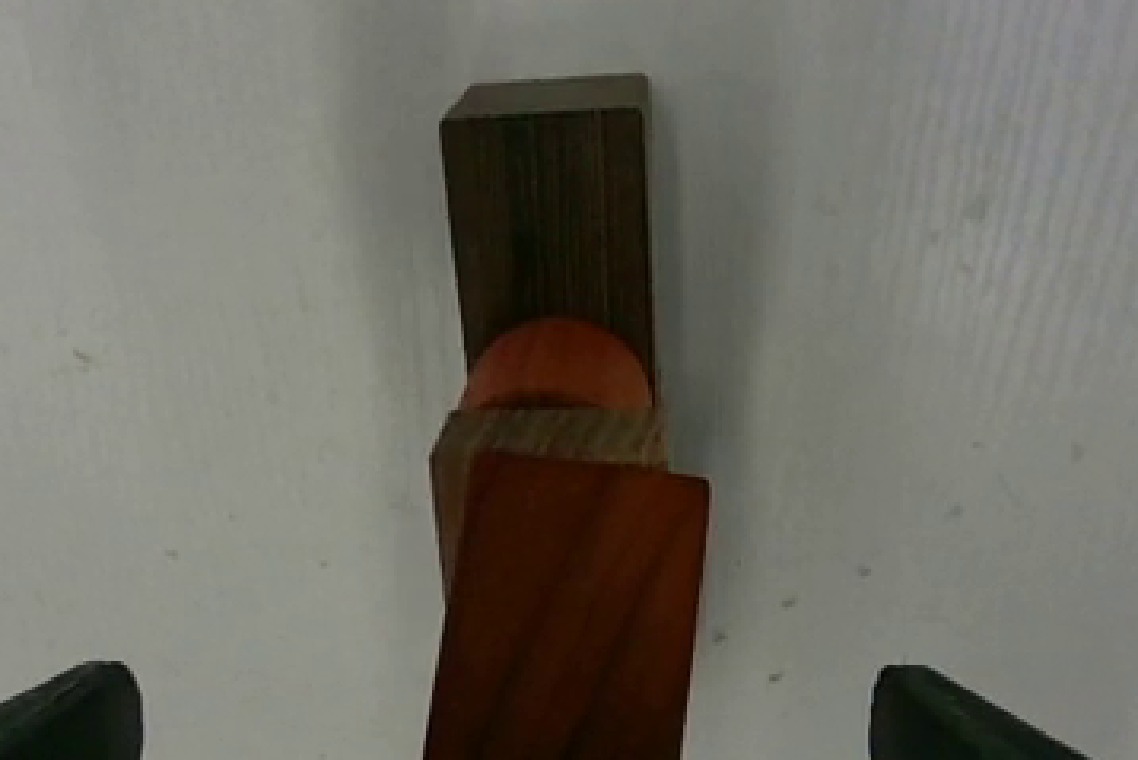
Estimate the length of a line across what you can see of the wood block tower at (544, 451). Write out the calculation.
Physical size: about 2.9 cm
Edges: (437, 448), (666, 455)
Apparent size = sqrt((666 - 437)^2 + (455 - 448)^2) = 229 px
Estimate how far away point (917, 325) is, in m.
0.222
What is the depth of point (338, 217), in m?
0.222
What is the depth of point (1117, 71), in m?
0.199
